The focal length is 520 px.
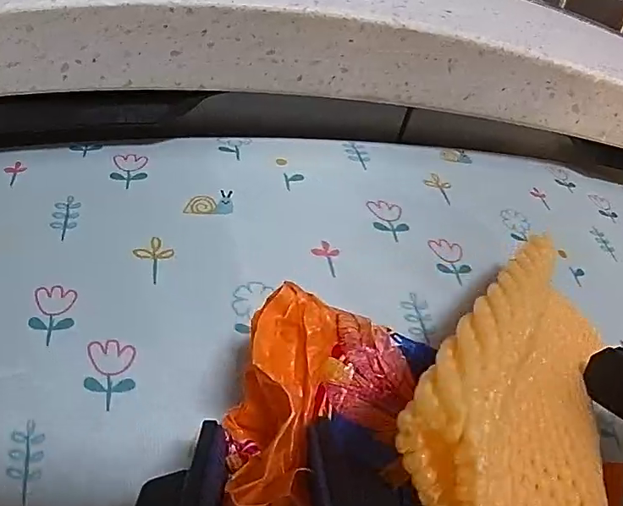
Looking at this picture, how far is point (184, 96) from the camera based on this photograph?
213mm

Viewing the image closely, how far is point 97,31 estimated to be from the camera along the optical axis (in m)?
0.18

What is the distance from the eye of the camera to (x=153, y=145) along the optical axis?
22.1cm

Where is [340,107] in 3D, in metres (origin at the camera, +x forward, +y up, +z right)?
(0.238, 0.068, 0.014)

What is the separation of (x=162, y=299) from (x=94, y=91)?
10.1 cm

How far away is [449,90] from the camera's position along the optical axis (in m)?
0.23

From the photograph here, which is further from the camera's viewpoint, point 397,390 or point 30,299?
point 30,299

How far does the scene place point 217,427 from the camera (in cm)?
11.2

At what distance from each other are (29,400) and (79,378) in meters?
0.02

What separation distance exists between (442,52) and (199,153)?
117 millimetres

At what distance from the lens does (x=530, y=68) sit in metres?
0.23

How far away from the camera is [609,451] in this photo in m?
0.16

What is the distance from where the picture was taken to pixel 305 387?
12.4 centimetres

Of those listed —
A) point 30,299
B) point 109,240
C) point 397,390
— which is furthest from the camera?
point 109,240

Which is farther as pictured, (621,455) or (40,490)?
(621,455)

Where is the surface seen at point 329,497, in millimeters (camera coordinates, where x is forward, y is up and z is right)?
(86, -43, 4)

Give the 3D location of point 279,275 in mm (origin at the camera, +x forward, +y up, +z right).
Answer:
(182, -8, -11)

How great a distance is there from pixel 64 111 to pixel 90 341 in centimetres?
11.2

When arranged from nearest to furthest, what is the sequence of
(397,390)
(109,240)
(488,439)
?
(488,439), (397,390), (109,240)

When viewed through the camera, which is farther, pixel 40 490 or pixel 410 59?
pixel 410 59

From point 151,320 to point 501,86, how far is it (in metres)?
0.19

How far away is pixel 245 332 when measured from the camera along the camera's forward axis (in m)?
0.16

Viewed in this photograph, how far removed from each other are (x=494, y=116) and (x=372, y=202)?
0.09 metres
